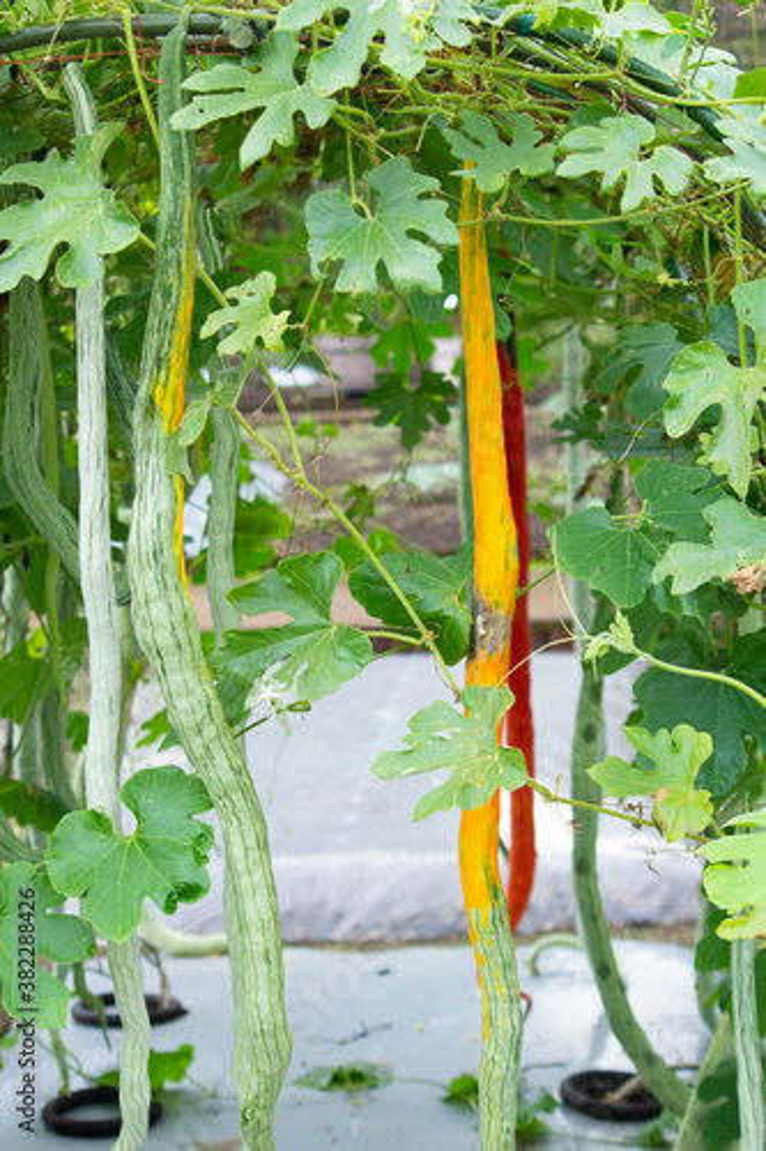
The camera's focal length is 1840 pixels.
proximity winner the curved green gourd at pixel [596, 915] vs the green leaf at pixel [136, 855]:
The green leaf
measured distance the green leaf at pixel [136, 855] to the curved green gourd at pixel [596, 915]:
2.9ft
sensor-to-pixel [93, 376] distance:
5.2ft
